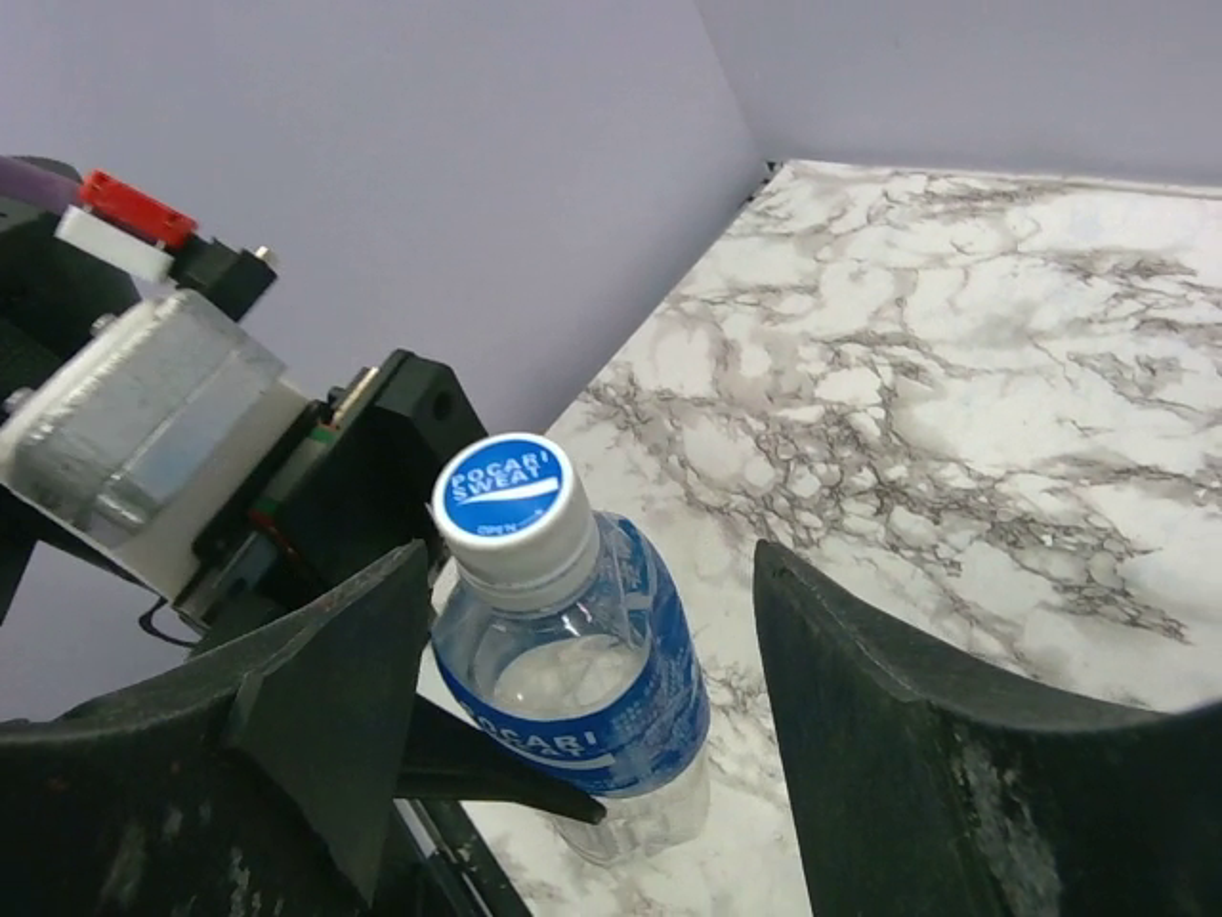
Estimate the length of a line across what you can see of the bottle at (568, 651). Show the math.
Actual span: about 5.9 cm
Edges: (475, 723), (669, 574)
Span in the image = sqrt((669 - 475)^2 + (723 - 574)^2) = 245 px
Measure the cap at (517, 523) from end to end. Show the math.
Actual span: about 3.6 cm
Edges: (478, 441), (555, 602)
Span in the image = sqrt((555 - 478)^2 + (602 - 441)^2) = 178 px
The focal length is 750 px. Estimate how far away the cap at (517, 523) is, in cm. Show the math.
Distance from the camera = focal length * actual span / span in the image = 750 * 3.6 / 178 = 15.2 cm
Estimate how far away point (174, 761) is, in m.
0.066
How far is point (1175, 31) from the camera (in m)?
0.501
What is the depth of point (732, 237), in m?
0.816
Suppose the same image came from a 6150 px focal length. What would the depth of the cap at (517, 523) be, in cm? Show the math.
Distance from the camera = focal length * actual span / span in the image = 6150 * 3.6 / 178 = 124.4 cm
